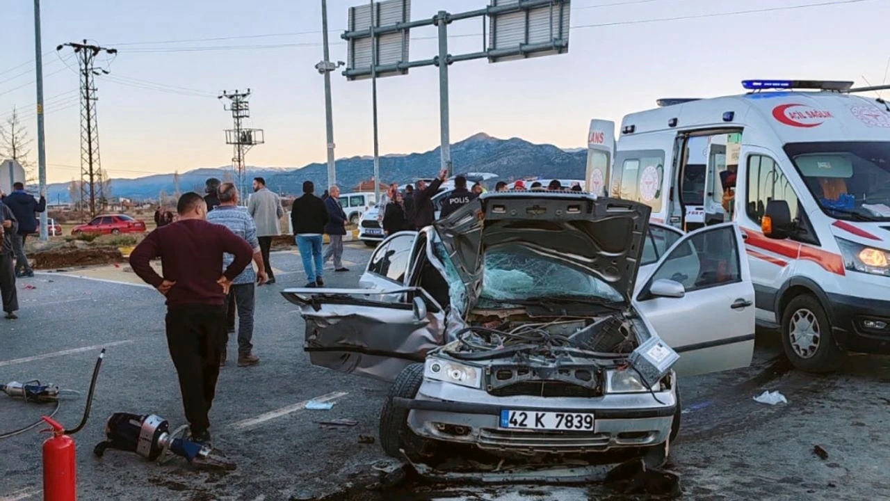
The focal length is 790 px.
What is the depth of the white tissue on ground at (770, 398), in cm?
647.7
